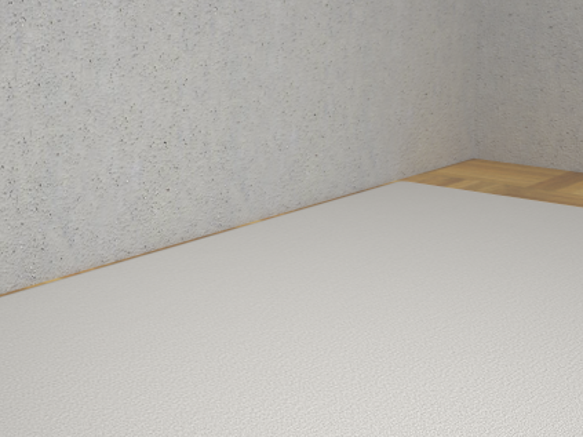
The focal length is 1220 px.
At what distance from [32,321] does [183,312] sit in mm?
418

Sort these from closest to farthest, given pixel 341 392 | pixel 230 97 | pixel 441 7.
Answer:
pixel 341 392 < pixel 230 97 < pixel 441 7

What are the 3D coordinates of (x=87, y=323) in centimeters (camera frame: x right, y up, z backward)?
(-56, -28, -346)

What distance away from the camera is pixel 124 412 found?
9.31 feet

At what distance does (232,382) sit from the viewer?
3023mm

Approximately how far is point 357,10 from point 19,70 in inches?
71.0

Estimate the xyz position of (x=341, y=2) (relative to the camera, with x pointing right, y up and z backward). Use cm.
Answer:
(20, 88, -491)

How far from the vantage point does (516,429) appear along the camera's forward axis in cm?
275

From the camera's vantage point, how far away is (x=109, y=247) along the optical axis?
4058 millimetres

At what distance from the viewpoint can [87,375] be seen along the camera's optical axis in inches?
121

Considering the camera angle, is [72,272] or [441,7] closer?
[72,272]

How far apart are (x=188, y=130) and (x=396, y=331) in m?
1.25

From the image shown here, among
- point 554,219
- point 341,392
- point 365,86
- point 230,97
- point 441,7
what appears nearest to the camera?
point 341,392

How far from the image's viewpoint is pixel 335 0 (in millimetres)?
4871

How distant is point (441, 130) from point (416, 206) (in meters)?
0.88

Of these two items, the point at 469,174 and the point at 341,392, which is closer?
the point at 341,392

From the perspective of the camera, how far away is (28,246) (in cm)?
378

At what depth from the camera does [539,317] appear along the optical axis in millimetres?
3525

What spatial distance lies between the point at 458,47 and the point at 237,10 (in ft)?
5.51

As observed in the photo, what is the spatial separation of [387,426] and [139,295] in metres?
1.18

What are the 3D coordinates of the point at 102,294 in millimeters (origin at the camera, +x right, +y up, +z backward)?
(-560, -220, -3725)

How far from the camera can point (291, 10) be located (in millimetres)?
4647

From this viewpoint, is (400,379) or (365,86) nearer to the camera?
(400,379)
